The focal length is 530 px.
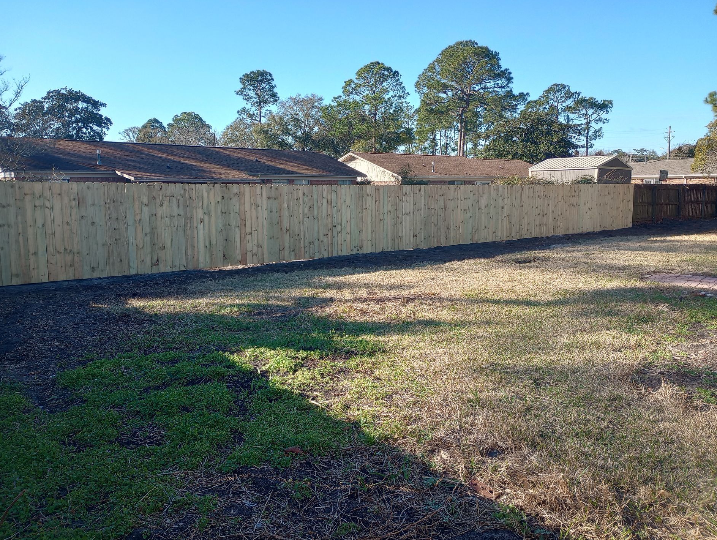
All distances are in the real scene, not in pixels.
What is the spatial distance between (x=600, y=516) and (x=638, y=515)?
0.18 metres

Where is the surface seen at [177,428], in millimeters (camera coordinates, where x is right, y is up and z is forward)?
(-1175, -1029, 3406)

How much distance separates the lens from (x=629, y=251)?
12277 mm

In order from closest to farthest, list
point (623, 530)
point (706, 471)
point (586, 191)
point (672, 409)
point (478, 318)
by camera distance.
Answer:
point (623, 530)
point (706, 471)
point (672, 409)
point (478, 318)
point (586, 191)

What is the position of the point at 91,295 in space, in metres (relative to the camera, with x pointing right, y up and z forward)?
(-4.00, -0.38, 7.89)

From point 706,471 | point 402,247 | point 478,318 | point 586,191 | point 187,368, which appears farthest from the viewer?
point 586,191

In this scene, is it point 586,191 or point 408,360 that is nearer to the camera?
point 408,360

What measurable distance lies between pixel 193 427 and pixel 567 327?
4039 mm

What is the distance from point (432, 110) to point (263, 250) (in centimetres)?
4647

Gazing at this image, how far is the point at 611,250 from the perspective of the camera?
498 inches

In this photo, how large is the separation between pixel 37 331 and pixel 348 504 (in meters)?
4.73

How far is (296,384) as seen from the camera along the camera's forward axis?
13.7ft

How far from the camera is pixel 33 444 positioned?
10.4ft

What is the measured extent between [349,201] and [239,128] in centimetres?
4653

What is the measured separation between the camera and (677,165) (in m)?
44.6

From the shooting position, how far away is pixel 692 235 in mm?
16103

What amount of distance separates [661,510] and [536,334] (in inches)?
116

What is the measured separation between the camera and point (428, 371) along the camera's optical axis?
4.41 m

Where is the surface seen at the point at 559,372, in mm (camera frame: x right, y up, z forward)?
(1655, -844, 4319)

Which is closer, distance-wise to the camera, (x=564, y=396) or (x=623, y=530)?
(x=623, y=530)

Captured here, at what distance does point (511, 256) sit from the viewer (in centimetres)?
1209

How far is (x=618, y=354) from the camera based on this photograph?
474 cm

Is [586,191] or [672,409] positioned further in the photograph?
[586,191]
